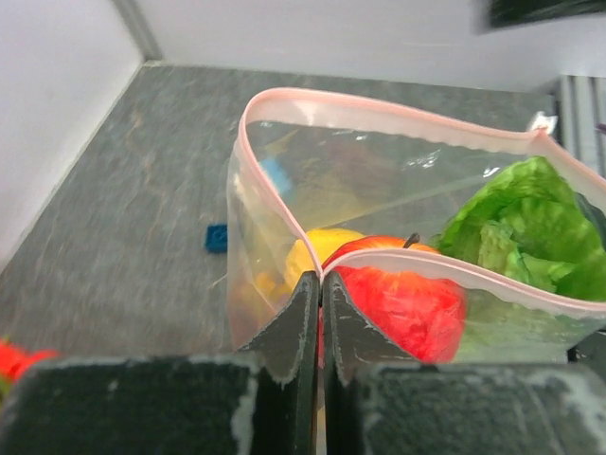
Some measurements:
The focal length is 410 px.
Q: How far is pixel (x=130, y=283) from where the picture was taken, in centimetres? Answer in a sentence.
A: The distance from the camera to pixel (x=130, y=283) is 53.0 centimetres.
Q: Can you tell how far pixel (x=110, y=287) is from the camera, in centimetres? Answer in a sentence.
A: Pixel (x=110, y=287) lies at roughly 53.1 centimetres from the camera.
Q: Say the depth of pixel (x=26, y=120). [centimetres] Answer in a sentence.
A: Pixel (x=26, y=120) is at a depth of 59.7 centimetres.
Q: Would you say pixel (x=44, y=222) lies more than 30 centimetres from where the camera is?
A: yes
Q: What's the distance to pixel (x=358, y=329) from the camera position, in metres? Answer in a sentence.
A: Looking through the camera, pixel (x=358, y=329) is about 0.091 metres away.
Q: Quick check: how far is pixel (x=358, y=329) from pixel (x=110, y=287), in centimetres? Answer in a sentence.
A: Between pixel (x=358, y=329) and pixel (x=110, y=287), the distance is 51.2 centimetres.
